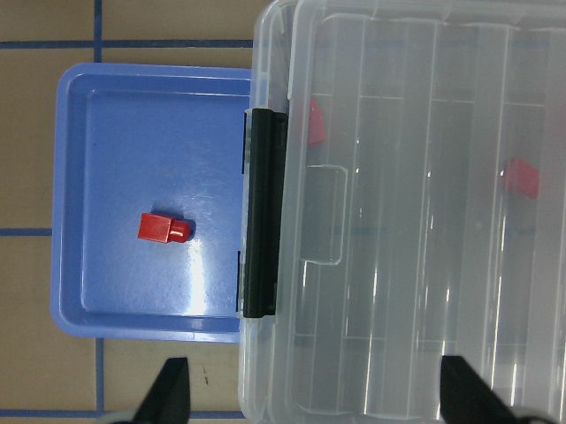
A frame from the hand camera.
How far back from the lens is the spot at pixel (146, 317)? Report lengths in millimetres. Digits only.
523

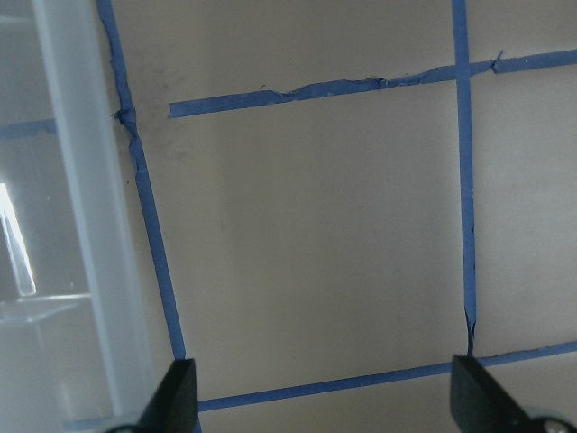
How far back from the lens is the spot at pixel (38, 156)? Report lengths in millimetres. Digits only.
294

